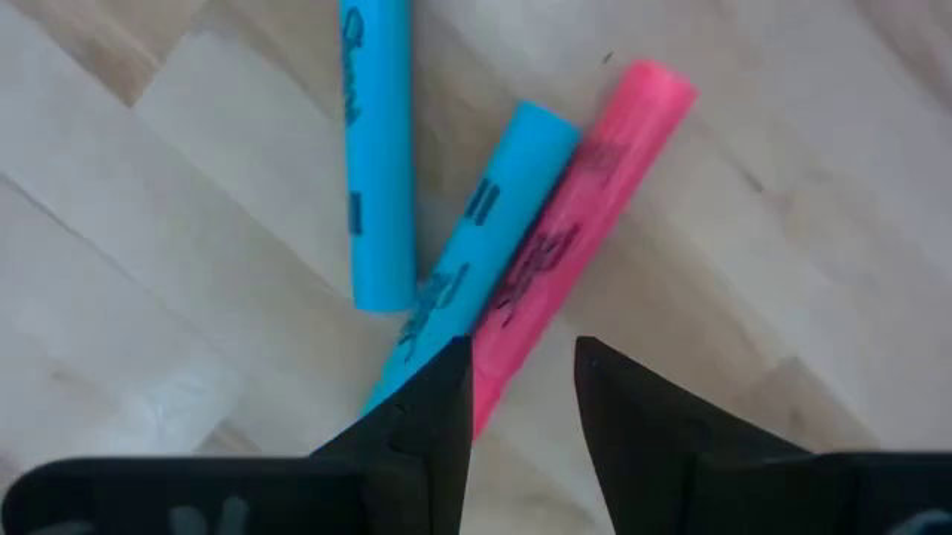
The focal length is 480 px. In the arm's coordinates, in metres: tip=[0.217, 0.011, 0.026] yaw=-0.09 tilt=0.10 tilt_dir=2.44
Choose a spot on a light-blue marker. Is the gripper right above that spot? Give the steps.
Light-blue marker: pixel (476, 251)
Spot straight below the gripper: (524, 311)
Gap right in the image ≈ -0.014 m
Gap up in the image ≈ 0.017 m
Image right, in the arm's axes = (cos(yaw), sin(yaw)) = (cos(-0.09), sin(-0.09)) = (0.996, -0.090)
Image up, in the arm's axes = (-sin(yaw), cos(yaw)) = (0.090, 0.996)
Move = gap right × image right + gap up × image up = -0.014 × (0.996, -0.090) + 0.017 × (0.090, 0.996) = (-0.012, 0.018) m
Goal = tip + move = (0.217, 0.011) + (-0.012, 0.018) = (0.205, 0.029) m
Distance to move = √((-0.012)² + 0.018²) = 0.022 m
Lined up (within 0.02 m)? 0.022 ≥ 0.02, so no
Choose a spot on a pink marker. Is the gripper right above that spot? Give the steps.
Pink marker: pixel (573, 240)
Spot straight below the gripper: (524, 311)
Gap right in the image ≈ 0.011 m
Gap up in the image ≈ 0.020 m
Image right, in the arm's axes = (cos(yaw), sin(yaw)) = (cos(-0.09), sin(-0.09)) = (0.996, -0.090)
Image up, in the arm's axes = (-sin(yaw), cos(yaw)) = (0.090, 0.996)
Move = gap right × image right + gap up × image up = 0.011 × (0.996, -0.090) + 0.020 × (0.090, 0.996) = (0.013, 0.019) m
Goal = tip + move = (0.217, 0.011) + (0.013, 0.019) = (0.230, 0.030) m
Distance to move = √(0.013² + 0.019²) = 0.023 m
Lined up (within 0.02 m)? 0.023 ≥ 0.02, so no
